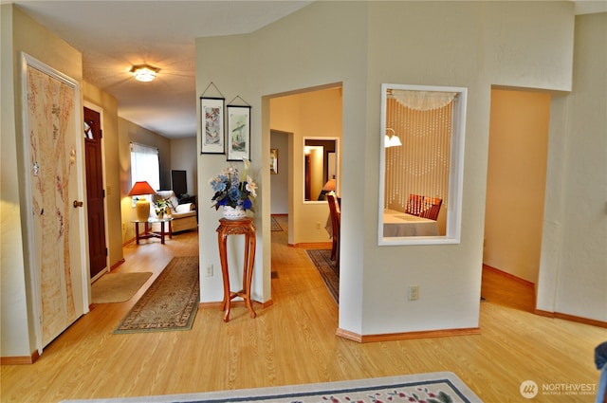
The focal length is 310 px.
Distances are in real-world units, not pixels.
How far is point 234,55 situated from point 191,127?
5.13m

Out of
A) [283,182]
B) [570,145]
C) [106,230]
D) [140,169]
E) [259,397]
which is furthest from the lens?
[283,182]

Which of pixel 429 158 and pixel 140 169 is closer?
pixel 429 158

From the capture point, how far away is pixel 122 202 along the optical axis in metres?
5.77

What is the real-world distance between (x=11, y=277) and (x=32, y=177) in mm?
722

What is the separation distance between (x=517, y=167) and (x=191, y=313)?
4176 millimetres

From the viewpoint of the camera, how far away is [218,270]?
314 cm

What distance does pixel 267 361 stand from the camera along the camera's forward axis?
88.2 inches

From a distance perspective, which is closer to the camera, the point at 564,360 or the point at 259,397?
the point at 259,397

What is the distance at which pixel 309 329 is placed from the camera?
2697mm

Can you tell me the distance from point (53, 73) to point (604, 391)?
386 centimetres

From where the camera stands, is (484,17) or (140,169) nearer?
(484,17)

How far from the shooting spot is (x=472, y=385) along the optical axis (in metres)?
1.99

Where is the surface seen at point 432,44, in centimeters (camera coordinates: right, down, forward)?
(100, -122, 240)

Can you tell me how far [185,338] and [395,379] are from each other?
164 centimetres

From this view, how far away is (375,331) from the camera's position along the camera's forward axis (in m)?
2.53

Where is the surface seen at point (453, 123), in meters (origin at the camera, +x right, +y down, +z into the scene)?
(1.24, -0.64, 2.56)

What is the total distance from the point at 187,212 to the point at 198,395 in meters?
5.58

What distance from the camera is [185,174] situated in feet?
29.5

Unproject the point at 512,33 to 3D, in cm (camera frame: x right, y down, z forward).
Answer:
(169, -136, 252)

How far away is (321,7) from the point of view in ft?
8.29

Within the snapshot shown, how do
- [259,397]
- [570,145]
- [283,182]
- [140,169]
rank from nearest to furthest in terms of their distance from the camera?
[259,397]
[570,145]
[140,169]
[283,182]

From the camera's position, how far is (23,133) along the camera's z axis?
2.20 meters
